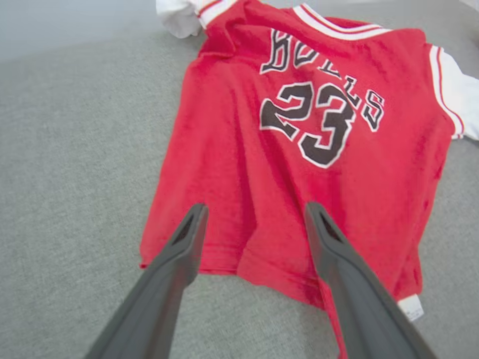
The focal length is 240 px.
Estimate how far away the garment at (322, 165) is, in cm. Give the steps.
Physical span ≈ 24.1 cm
Opposite edges: (180, 103), (429, 213)
Span in pixels = sqrt((429 - 180)^2 + (213 - 103)^2) = 272 px
Distance from the camera = focal length * physical span / span in pixels = 240 * 24.1 / 272 = 21.3 cm
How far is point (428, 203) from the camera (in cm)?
21.4
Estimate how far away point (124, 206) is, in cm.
18.2
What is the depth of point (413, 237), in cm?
18.3
